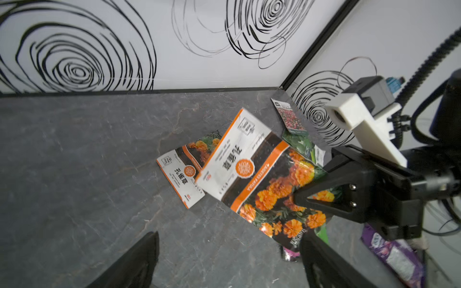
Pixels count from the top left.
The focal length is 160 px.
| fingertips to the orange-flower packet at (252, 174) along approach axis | 10.4 cm |
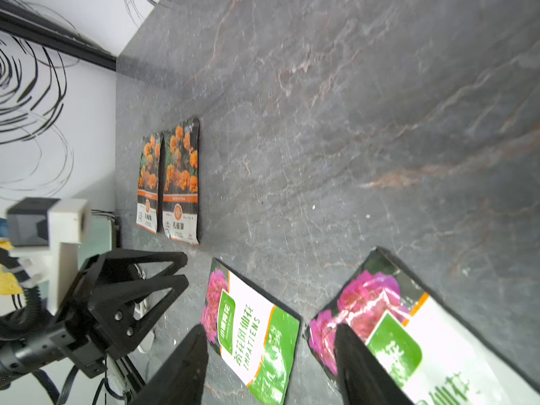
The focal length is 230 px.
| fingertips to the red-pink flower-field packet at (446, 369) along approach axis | 1.9 cm |
